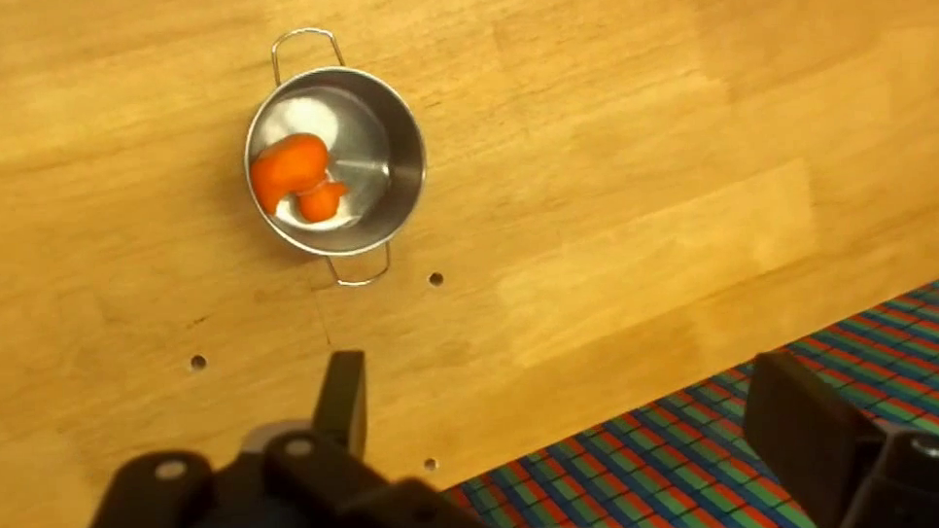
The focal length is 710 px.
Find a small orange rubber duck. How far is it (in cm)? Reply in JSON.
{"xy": [292, 162], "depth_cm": 36.9}
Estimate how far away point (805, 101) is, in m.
0.527
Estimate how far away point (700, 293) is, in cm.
53.9
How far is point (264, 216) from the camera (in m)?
0.385
